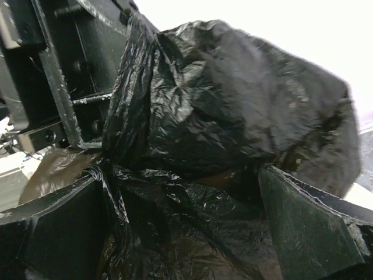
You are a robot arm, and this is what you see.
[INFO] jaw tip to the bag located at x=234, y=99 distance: 2.4 inches
